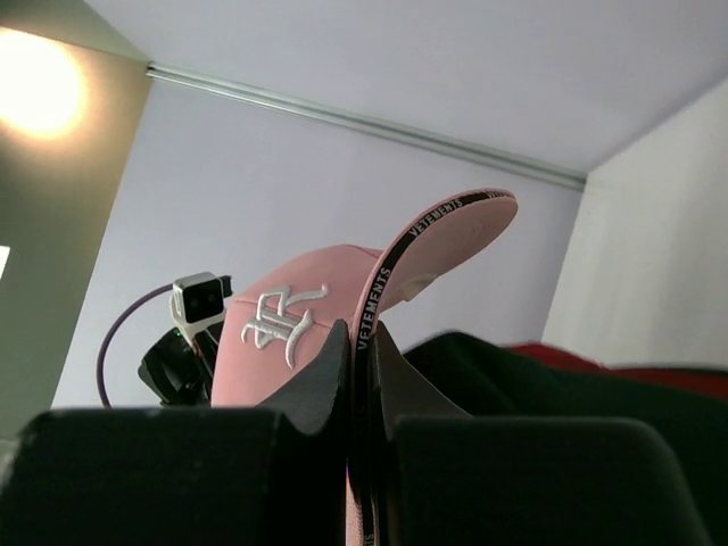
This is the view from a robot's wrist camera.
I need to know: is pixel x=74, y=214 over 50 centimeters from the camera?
yes
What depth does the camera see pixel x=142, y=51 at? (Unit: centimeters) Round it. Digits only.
92
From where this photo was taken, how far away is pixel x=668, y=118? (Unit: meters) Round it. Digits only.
0.58
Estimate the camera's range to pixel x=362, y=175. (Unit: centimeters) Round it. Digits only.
94
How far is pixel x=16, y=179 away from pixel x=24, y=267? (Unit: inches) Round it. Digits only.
9
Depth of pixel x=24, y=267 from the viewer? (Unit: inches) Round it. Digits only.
45
